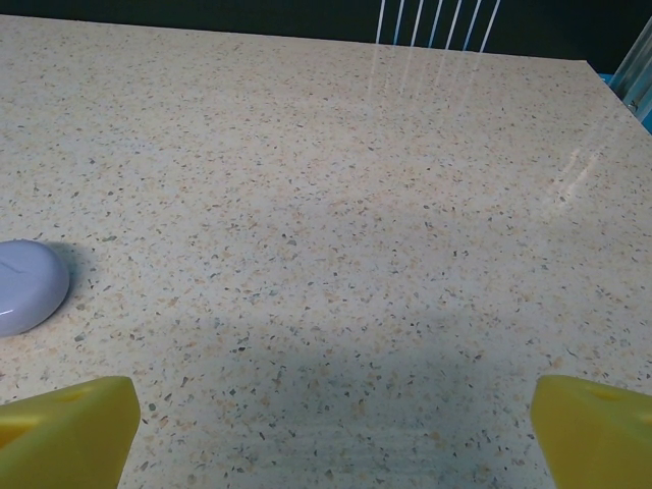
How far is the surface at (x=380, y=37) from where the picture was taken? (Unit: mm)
409 millimetres.
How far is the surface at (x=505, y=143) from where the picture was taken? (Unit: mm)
309 millimetres.
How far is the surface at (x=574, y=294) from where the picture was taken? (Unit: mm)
218 millimetres.
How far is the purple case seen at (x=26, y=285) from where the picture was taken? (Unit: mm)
176 millimetres.
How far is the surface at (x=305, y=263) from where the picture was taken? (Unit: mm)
219 millimetres.
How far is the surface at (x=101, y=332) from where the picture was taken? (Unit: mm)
185 millimetres.
